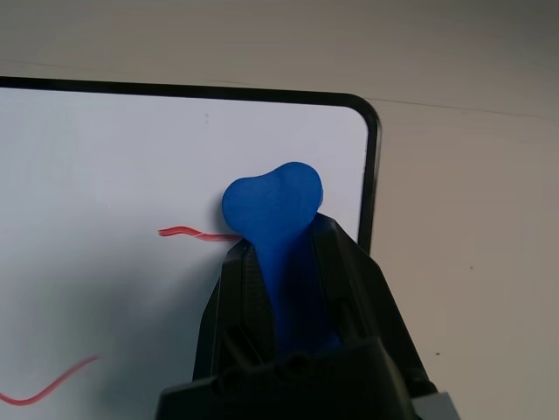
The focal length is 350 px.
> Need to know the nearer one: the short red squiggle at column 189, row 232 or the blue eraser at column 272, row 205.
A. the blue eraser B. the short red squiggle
A. the blue eraser
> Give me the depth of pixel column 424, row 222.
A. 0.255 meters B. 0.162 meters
B. 0.162 meters
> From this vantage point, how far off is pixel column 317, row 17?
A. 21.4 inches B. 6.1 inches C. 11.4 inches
B. 6.1 inches
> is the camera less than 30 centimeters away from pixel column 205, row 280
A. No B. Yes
B. Yes
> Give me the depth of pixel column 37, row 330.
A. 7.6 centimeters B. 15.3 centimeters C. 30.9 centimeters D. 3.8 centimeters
B. 15.3 centimeters
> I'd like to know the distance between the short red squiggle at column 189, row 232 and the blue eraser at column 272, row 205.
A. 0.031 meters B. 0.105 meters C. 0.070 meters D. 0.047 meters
D. 0.047 meters
